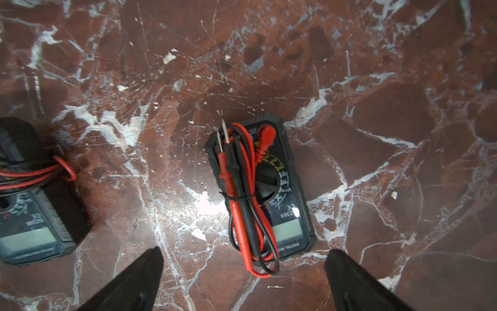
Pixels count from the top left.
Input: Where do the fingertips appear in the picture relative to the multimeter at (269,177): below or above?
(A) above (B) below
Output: B
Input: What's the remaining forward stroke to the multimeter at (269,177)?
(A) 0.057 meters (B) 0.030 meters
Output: A
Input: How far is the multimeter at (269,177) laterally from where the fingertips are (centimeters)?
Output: 2.0 centimeters to the right.
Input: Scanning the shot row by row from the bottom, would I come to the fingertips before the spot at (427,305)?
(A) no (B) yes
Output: A
